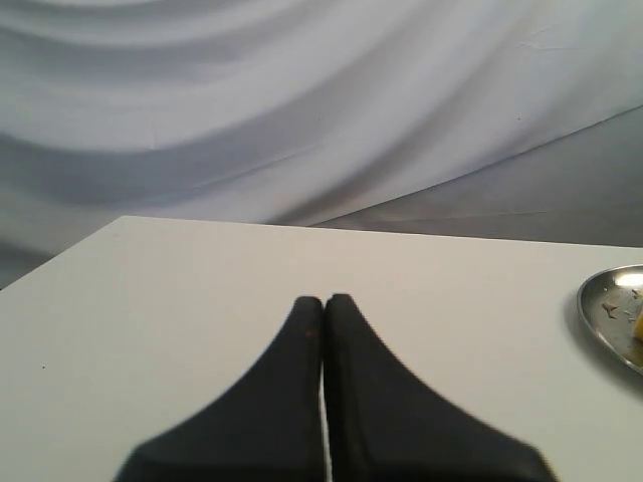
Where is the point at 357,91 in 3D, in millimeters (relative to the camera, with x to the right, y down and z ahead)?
(87, -294, 1144)

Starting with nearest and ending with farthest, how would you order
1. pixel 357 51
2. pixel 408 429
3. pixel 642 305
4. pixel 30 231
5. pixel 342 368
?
1. pixel 408 429
2. pixel 342 368
3. pixel 642 305
4. pixel 357 51
5. pixel 30 231

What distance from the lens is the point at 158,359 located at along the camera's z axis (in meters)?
0.481

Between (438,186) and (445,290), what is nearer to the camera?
(445,290)

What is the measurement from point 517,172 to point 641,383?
2.653 feet

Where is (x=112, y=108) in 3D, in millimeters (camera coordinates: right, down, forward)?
(-507, -268, 1216)

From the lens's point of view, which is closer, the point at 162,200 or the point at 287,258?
the point at 287,258

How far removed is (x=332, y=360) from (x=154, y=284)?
1.852 feet

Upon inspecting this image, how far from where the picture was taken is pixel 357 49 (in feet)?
3.651

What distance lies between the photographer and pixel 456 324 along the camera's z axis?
1.682 feet

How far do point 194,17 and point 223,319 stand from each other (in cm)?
83.6

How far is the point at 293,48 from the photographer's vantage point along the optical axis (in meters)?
1.127

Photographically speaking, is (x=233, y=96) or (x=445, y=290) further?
(x=233, y=96)

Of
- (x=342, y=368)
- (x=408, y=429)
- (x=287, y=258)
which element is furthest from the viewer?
(x=287, y=258)

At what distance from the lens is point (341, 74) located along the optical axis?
3.720 feet

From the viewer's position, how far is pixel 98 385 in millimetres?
450

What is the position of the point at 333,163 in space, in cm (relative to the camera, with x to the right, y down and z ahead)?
(3.3, -13.7, 121.0)

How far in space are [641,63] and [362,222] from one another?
0.700 meters

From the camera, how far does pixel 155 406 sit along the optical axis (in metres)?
0.422

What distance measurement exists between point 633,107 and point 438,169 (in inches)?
16.94

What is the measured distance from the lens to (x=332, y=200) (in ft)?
4.121

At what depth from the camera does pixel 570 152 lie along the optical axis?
1.139 meters

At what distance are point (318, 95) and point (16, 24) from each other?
0.732 m
